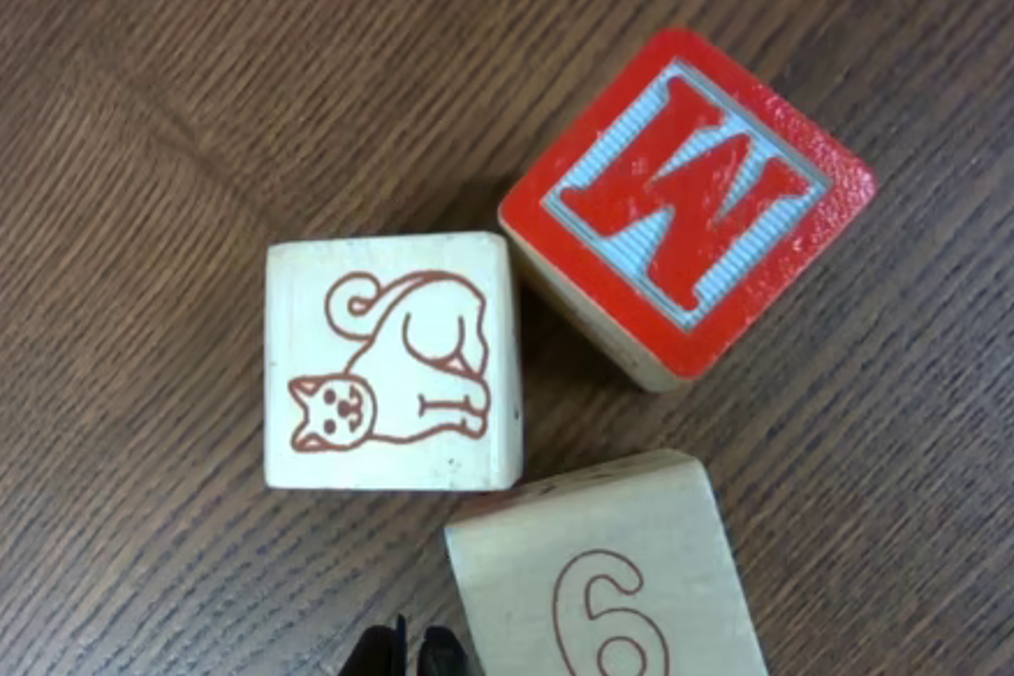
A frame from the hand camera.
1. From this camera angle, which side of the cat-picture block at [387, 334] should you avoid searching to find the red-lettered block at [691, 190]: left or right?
Left.
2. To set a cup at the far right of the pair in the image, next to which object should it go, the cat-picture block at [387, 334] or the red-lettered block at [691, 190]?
The red-lettered block.
